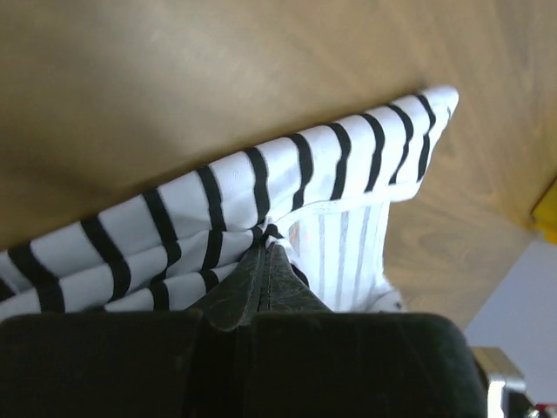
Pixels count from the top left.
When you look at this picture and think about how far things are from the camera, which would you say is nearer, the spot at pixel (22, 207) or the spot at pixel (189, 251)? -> The spot at pixel (22, 207)
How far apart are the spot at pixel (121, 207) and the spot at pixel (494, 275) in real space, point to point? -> 654mm
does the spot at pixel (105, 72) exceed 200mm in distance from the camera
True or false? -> False
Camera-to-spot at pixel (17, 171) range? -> 85mm
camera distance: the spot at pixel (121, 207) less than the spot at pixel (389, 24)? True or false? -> True
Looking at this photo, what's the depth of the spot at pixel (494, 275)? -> 590mm
